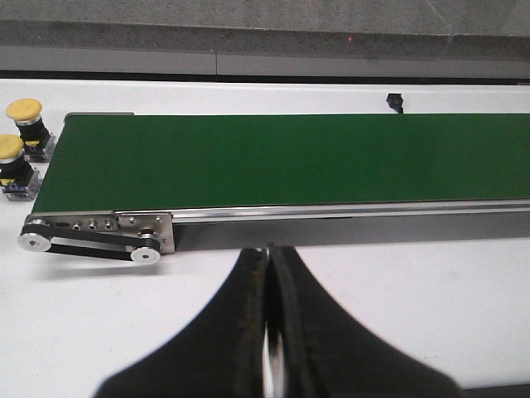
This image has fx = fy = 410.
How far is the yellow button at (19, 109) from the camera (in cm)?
46.0
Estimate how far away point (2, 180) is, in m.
0.448
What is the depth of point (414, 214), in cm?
43.1
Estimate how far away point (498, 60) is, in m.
0.687
